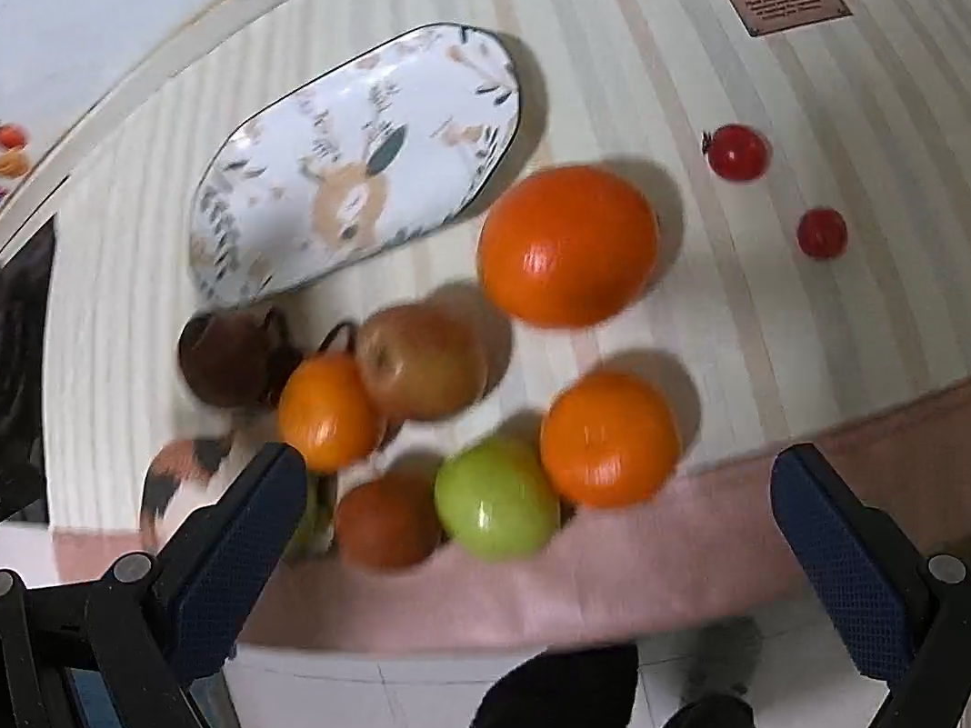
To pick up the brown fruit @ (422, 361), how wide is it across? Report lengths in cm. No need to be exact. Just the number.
6
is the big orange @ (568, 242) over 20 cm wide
No
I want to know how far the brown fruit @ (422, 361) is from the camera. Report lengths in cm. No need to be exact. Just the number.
26
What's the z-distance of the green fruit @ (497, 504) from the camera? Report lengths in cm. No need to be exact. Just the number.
24
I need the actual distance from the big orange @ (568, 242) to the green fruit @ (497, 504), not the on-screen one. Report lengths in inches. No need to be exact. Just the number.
5
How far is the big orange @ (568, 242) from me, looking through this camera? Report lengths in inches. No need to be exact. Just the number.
10
